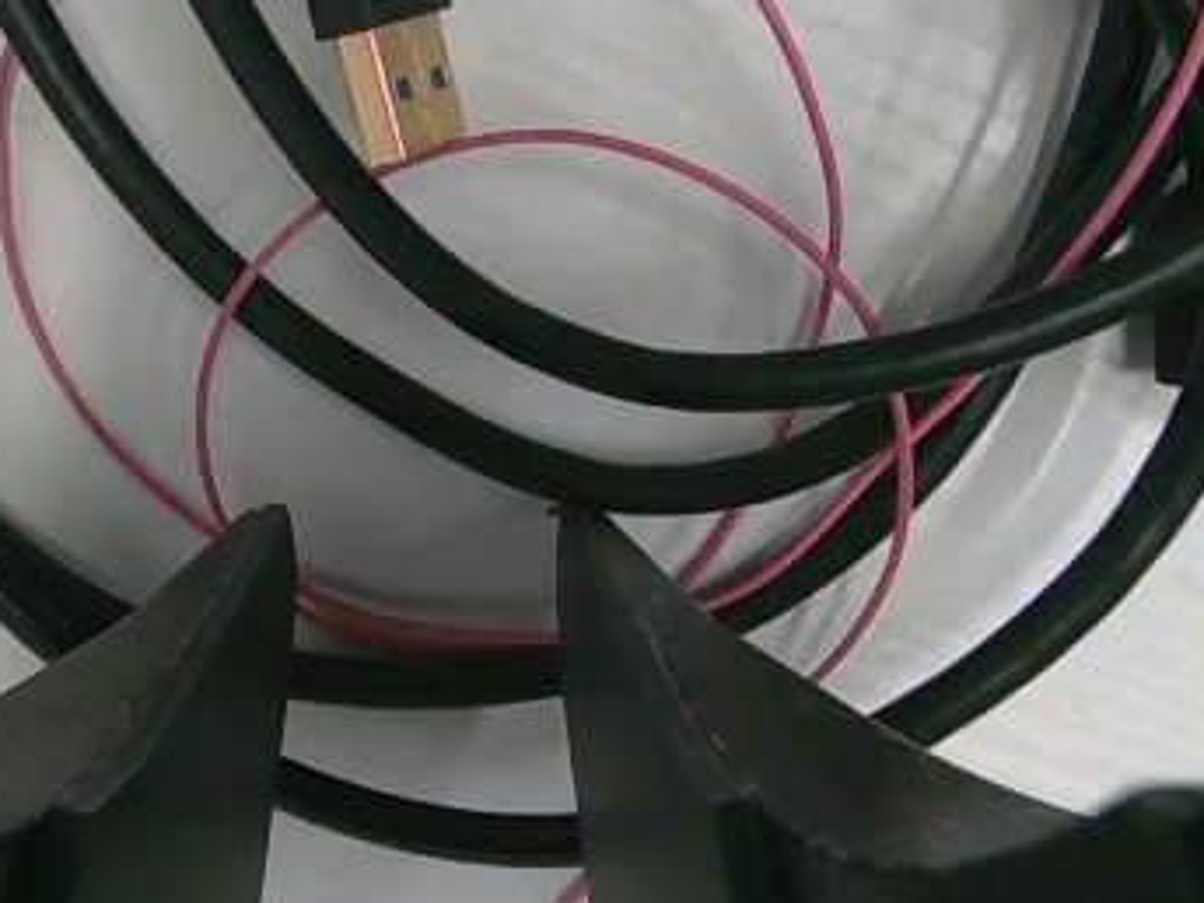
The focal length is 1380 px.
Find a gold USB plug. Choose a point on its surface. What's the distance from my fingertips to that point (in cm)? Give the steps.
Where the fingertips would meet: at (419, 544), depth ≈ 14.9 cm
Gold USB plug: at (400, 68), depth ≈ 13.2 cm
Ahead = object depth − fingertip depth = 13.2 − 14.9 = -1.7 cm
Right of the fingertips ≈ -0.2 cm
Down from the fingertips ≈ -4.7 cm
Total distance = √(ahead² + right² + down²) = √((-1.7)² + (-0.2)² + (-4.7)²) = 5.0 cm
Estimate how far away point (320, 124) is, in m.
0.135
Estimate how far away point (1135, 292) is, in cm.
12.3
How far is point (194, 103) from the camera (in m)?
0.147
